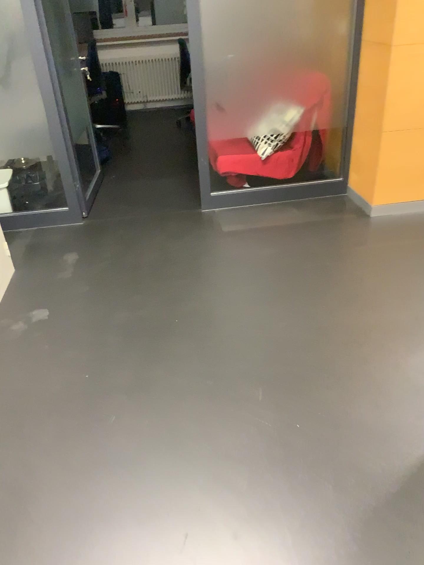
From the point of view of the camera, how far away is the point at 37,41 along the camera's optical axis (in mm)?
2846

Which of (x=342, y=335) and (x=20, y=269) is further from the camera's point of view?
(x=20, y=269)

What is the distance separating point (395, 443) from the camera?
64.8 inches

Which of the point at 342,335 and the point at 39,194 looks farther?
the point at 39,194

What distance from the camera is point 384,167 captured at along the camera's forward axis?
313 centimetres

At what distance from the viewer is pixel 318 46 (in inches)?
123

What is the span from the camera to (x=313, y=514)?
144 cm

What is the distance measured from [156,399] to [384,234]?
1931mm

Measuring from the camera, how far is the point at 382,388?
1877 millimetres

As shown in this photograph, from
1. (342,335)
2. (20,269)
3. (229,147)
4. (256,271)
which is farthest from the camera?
(229,147)

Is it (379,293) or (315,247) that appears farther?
(315,247)

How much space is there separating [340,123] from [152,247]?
1683 millimetres

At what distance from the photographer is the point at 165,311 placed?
2443 mm

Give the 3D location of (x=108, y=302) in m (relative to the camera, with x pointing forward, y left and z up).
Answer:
(2.55, 0.56, -0.14)

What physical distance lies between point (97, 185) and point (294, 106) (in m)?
1.83

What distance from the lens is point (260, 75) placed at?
3.17 metres

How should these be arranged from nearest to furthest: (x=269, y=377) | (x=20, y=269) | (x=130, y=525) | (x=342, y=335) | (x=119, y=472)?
(x=130, y=525)
(x=119, y=472)
(x=269, y=377)
(x=342, y=335)
(x=20, y=269)

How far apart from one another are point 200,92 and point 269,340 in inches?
72.4

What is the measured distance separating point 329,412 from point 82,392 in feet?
3.30

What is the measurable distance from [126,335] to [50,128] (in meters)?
1.68

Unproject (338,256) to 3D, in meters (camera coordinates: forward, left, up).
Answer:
(2.82, -0.76, 0.12)

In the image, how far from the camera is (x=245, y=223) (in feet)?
10.8

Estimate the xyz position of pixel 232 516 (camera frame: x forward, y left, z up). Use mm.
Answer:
(1459, -65, -748)
